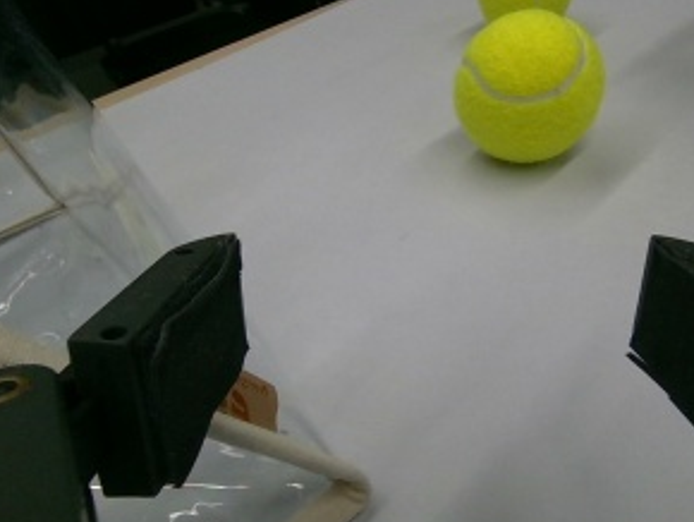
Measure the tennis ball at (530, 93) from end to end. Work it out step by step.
Real span ≈ 6.3 cm
Edges: (530, 10), (530, 161)
Span in the image = 161 − 10 = 151 px
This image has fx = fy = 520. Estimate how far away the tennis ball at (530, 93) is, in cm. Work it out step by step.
Depth = focal length × real span ÷ span in the image = 520 × 6.3 ÷ 151 = 21.7 cm
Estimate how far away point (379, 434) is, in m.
0.154
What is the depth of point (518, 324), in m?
0.179
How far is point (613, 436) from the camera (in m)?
0.144
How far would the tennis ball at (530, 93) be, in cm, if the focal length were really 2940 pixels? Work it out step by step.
Depth = focal length × real span ÷ span in the image = 2940 × 6.3 ÷ 151 = 122.7 cm
